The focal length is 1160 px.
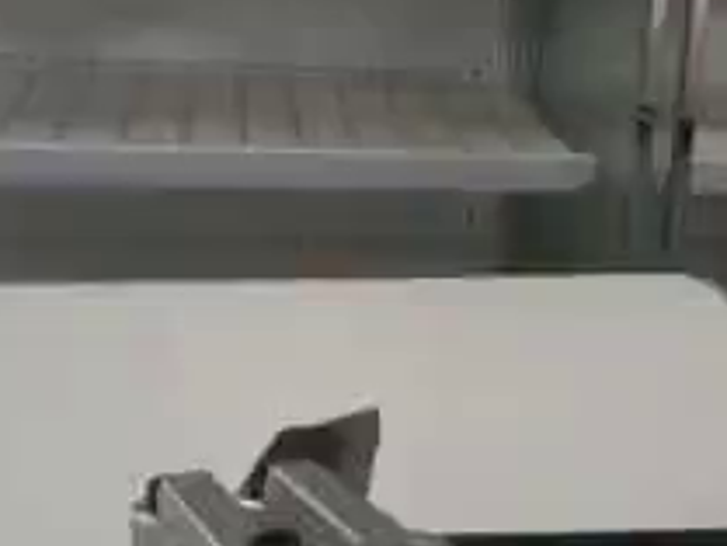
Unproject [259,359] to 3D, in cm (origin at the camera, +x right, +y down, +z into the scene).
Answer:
(-4.5, 3.9, 55.8)

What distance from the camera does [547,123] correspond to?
4.760ft

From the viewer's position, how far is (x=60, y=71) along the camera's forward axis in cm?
145.2

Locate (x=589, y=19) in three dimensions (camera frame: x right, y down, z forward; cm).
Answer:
(25.7, -28.8, 127.4)

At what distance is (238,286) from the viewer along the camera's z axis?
64.8 centimetres

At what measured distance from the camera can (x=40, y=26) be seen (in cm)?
149.4

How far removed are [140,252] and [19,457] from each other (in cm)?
110.4

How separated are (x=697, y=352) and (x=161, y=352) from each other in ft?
0.855

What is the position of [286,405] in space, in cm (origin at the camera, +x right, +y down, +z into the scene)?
(-3.0, 5.6, 51.5)

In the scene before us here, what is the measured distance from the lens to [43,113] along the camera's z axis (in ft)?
4.134

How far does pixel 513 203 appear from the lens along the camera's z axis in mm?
1576

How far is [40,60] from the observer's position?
1491 millimetres

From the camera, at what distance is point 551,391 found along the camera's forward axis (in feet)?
1.748

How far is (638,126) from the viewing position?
3.659ft
